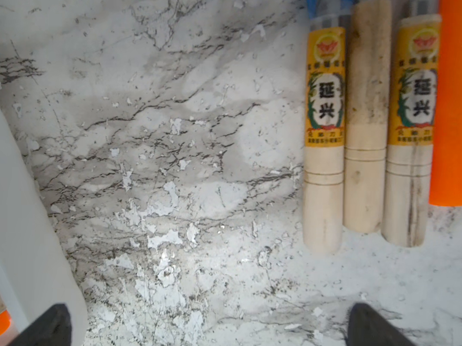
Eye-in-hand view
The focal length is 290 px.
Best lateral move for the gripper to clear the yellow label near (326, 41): left.
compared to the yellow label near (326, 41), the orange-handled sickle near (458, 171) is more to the right in this shot.
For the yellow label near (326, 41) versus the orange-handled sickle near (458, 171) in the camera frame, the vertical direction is up.
